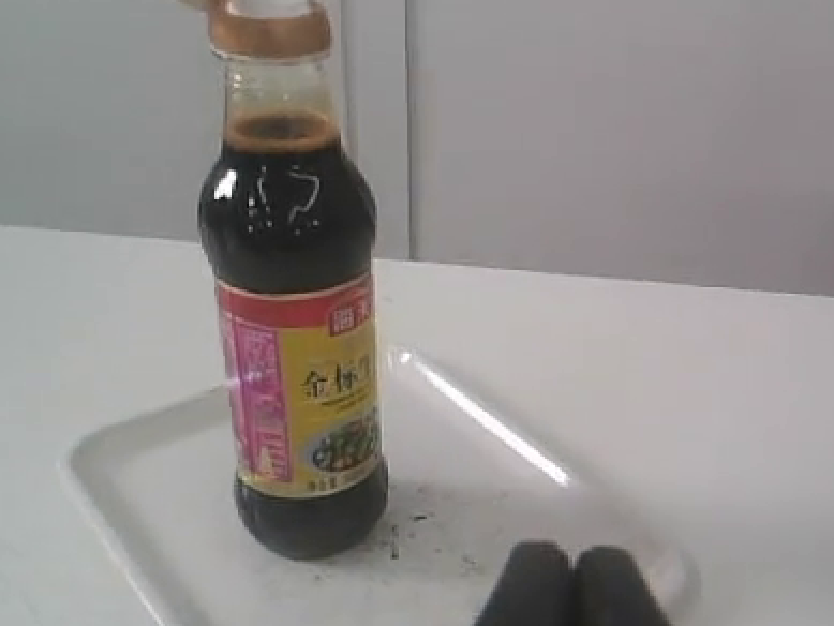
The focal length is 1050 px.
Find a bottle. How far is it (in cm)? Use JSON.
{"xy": [286, 206], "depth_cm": 38.0}
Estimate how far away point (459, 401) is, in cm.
56.8
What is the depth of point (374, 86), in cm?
107.5
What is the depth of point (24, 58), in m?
1.11
